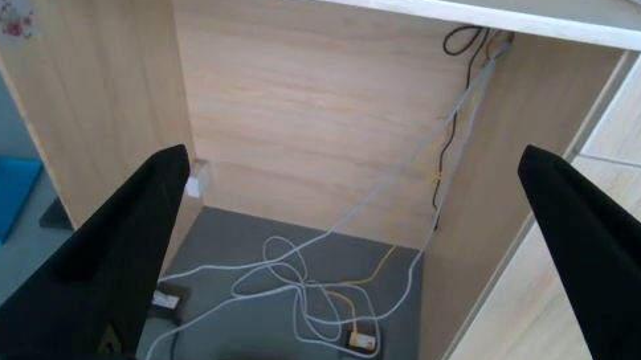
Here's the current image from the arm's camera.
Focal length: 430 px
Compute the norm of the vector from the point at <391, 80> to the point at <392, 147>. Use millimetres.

200 mm.

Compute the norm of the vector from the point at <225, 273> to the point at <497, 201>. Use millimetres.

857 mm.

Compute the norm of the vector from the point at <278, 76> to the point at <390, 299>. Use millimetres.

707 mm.

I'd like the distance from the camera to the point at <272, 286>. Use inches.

52 in.

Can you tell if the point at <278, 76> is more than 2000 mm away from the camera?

Nope.

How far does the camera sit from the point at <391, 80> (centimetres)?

104 cm.

